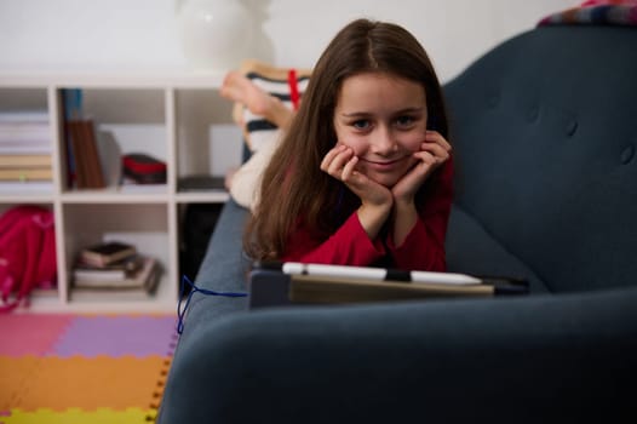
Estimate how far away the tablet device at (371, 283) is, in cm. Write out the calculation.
Edges: (249, 293), (527, 281)
True span parallel to the image plane ≈ 33.8 cm
Span in the image = sqrt((527 - 249)^2 + (293 - 281)^2) = 278 px
Focal length ≈ 650 px
Distance from the camera = focal length * true span / span in the image = 650 * 33.8 / 278 = 79.0 cm
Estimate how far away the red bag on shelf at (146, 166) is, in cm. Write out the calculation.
Edges: (121, 168), (167, 168)
True span parallel to the image plane ≈ 15.4 cm
Span in the image = 167 - 121 = 46 px
Distance from the camera = focal length * true span / span in the image = 650 * 15.4 / 46 = 217.6 cm
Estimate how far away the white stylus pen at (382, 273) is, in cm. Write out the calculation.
Edges: (281, 268), (482, 282)
True span parallel to the image plane ≈ 24.6 cm
Span in the image = sqrt((482 - 281)^2 + (282 - 268)^2) = 201 px
Distance from the camera = focal length * true span / span in the image = 650 * 24.6 / 201 = 79.6 cm
